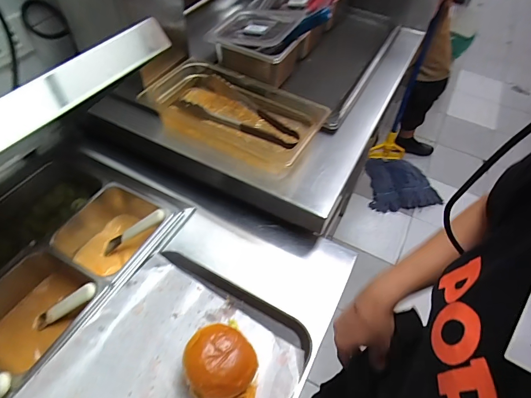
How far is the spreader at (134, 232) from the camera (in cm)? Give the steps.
Edge pixels: (104, 251), (165, 212)
Actual span ≈ 13.2 cm
Span in pixels = √((165 − 104)² + (251 − 212)²) = 72 px
Focal length ≈ 350 px
Distance from the camera = focal length × actual span / span in pixels = 350 × 13.2 / 72 = 64.2 cm
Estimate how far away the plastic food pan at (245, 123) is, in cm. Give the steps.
Edge pixels: (150, 85), (307, 144)
Actual span ≈ 32.3 cm
Span in pixels = √((307 − 150)² + (144 − 85)²) = 168 px
Distance from the camera = focal length × actual span / span in pixels = 350 × 32.3 / 168 = 67.3 cm
